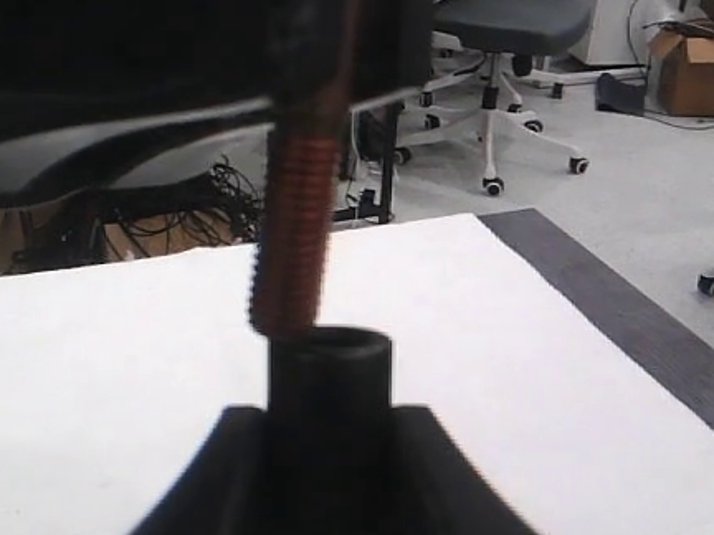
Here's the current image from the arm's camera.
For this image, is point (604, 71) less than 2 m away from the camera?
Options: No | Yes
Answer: No
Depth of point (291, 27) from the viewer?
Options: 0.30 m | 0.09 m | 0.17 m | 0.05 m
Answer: 0.09 m
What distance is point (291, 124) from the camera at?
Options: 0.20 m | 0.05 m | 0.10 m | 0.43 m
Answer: 0.10 m
